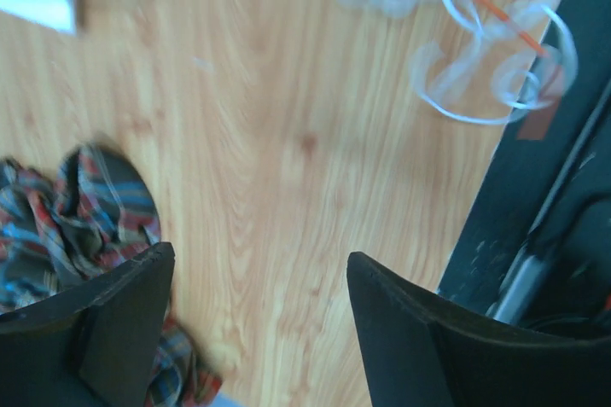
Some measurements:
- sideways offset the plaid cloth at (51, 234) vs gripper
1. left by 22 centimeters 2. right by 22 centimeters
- 1. left by 22 centimeters
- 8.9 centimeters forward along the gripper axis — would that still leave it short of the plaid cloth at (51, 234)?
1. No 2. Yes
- 2. Yes
